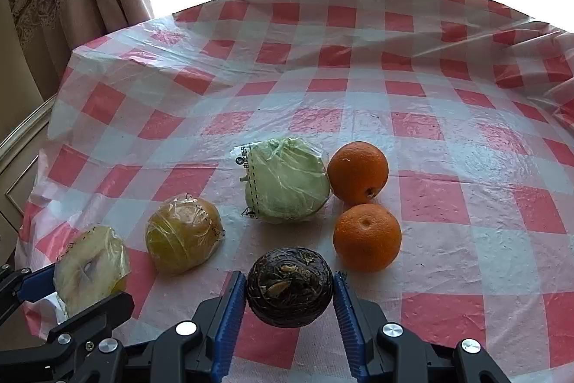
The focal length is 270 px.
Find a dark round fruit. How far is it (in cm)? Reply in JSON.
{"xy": [290, 287], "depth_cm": 10.8}
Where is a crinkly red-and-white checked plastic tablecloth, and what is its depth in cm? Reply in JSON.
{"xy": [439, 108], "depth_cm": 28.1}
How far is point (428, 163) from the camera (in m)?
0.22
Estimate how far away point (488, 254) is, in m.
0.15
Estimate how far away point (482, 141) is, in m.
0.23
